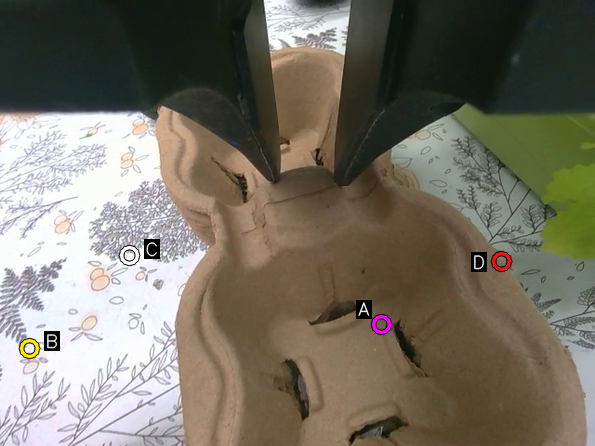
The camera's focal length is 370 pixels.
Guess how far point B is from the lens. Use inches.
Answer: Roughly 7.7 in.
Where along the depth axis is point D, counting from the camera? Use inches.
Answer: Roughly 4.5 in.
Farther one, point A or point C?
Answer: Point C.
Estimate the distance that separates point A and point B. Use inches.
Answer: Roughly 7.4 in.
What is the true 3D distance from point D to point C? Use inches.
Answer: Roughly 7.8 in.
